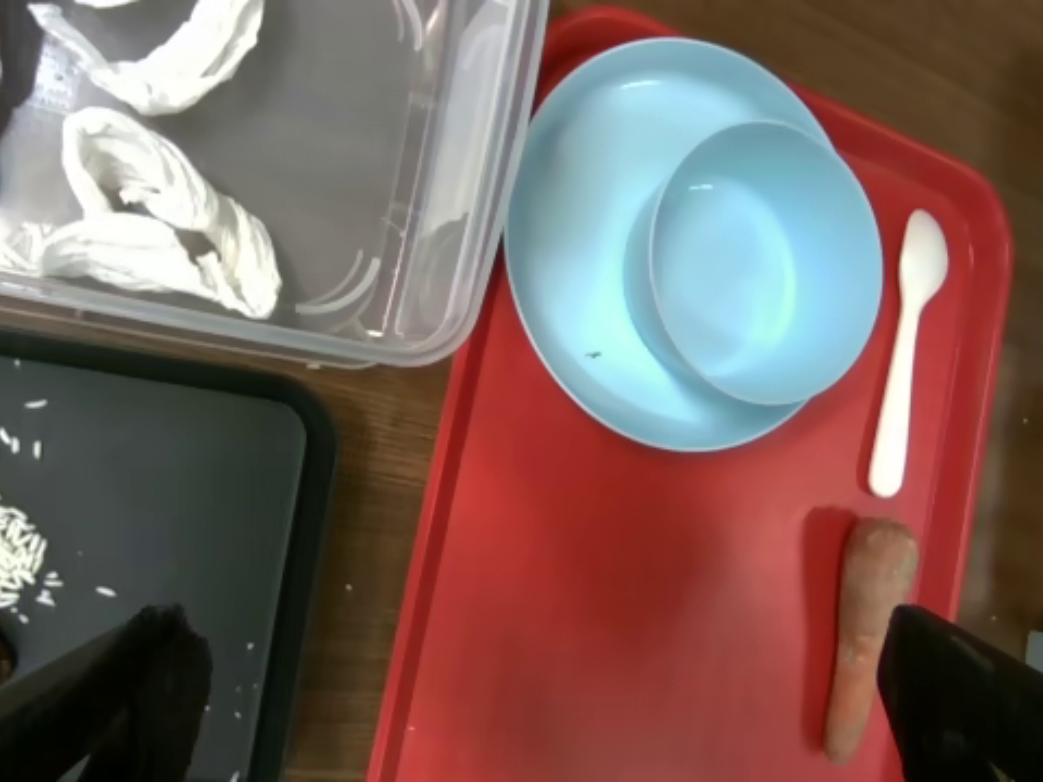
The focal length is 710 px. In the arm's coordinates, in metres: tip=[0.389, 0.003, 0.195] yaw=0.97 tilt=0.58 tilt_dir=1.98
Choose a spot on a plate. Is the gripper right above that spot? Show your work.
Plate: at (665, 90)
Spot straight below the gripper: (375, 485)
Error right in the image: about 0.127 m
Error up in the image: about 0.181 m
Image right, in the arm's axes = (cos(yaw), sin(yaw)) = (cos(0.97), sin(0.97)) = (0.565, 0.825)
Image up, in the arm's axes = (-sin(yaw), cos(yaw)) = (-0.825, 0.565)
Move = error right * image right + error up * image up = 0.127 * (0.565, 0.825) + 0.181 * (-0.825, 0.565) = (-0.078, 0.207) m
Goal = tip + move = (0.389, 0.003) + (-0.078, 0.207) = (0.311, 0.210) m
Distance to move = sqrt((-0.078)^2 + 0.207^2) = 0.221 m
Lined up (within 0.02 m)? 0.221 >= 0.02, so no
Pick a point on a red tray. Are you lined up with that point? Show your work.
Red tray: at (613, 650)
Spot straight below the gripper: (375, 485)
Error right in the image: about 0.110 m
Error up in the image: about -0.079 m
Image right, in the arm's axes = (cos(yaw), sin(yaw)) = (cos(0.97), sin(0.97)) = (0.565, 0.825)
Image up, in the arm's axes = (-sin(yaw), cos(yaw)) = (-0.825, 0.565)
Move = error right * image right + error up * image up = 0.110 * (0.565, 0.825) + (-0.079) * (-0.825, 0.565) = (0.127, 0.046) m
Goal = tip + move = (0.389, 0.003) + (0.127, 0.046) = (0.516, 0.049) m
Distance to move = sqrt(0.127^2 + 0.046^2) = 0.135 m
Lined up (within 0.02 m)? 0.135 >= 0.02, so no
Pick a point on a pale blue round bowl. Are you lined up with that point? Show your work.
Pale blue round bowl: at (752, 263)
Spot straight below the gripper: (375, 485)
Error right in the image: about 0.179 m
Error up in the image: about 0.105 m
Image right, in the arm's axes = (cos(yaw), sin(yaw)) = (cos(0.97), sin(0.97)) = (0.565, 0.825)
Image up, in the arm's axes = (-sin(yaw), cos(yaw)) = (-0.825, 0.565)
Move = error right * image right + error up * image up = 0.179 * (0.565, 0.825) + 0.105 * (-0.825, 0.565) = (0.015, 0.207) m
Goal = tip + move = (0.389, 0.003) + (0.015, 0.207) = (0.404, 0.210) m
Distance to move = sqrt(0.015^2 + 0.207^2) = 0.208 m
Lined up (within 0.02 m)? 0.208 >= 0.02, so no
